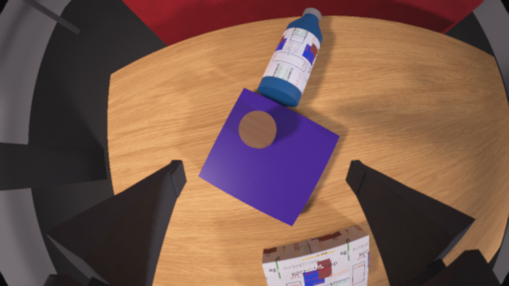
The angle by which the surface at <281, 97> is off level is 90°.
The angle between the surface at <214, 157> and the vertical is 90°.
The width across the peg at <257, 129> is 4cm.
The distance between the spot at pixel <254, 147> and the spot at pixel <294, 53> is 13cm.
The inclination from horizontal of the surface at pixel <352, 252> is 0°.
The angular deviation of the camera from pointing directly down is 6°.
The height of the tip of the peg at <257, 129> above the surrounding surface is 4cm.
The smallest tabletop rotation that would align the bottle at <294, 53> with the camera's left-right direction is 66°.
